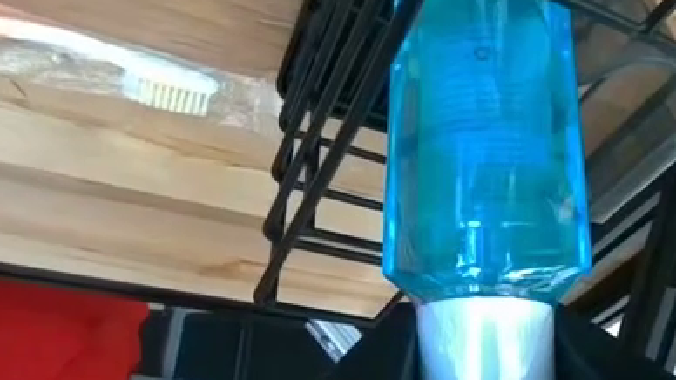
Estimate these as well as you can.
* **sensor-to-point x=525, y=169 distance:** 8.6 cm
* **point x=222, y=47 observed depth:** 21.7 cm
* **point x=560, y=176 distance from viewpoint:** 8.6 cm
